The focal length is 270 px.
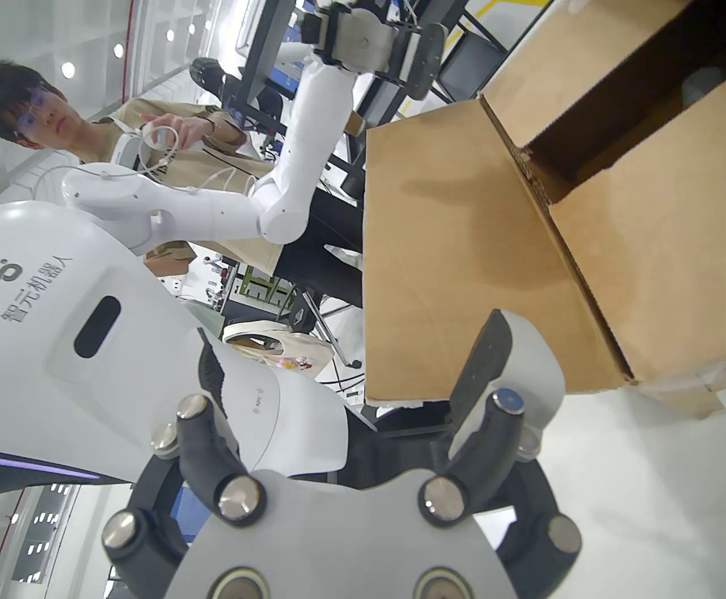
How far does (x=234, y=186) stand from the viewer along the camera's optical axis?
786mm

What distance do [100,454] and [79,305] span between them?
0.142 metres

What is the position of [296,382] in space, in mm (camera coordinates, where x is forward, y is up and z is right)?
(496, -148, -99)

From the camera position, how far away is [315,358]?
164.7 cm

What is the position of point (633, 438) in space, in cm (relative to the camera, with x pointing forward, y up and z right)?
(21.0, -11.4, 23.8)

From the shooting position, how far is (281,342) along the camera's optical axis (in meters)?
1.567

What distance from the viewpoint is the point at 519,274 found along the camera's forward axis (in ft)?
0.573

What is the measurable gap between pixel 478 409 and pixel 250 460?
0.412 meters

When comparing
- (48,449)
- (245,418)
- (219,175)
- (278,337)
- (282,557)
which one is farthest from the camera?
(278,337)

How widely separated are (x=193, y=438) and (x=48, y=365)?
25.5cm

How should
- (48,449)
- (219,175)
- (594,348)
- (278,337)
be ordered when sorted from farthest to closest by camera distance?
(278,337)
(219,175)
(48,449)
(594,348)

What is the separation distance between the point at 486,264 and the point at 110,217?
521mm

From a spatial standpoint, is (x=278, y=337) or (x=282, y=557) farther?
(x=278, y=337)

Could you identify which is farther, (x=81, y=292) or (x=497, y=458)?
(x=81, y=292)

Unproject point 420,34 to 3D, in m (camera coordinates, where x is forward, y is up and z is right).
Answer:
(0.244, 0.259, 0.068)

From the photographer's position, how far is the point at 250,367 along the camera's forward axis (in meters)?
0.441

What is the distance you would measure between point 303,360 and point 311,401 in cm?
116.6

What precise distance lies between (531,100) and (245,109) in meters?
0.674

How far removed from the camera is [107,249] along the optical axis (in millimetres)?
284

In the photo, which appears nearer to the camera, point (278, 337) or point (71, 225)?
point (71, 225)

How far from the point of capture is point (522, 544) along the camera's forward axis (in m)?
0.064

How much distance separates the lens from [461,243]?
0.667 feet

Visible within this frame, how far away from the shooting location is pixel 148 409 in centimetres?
28.8
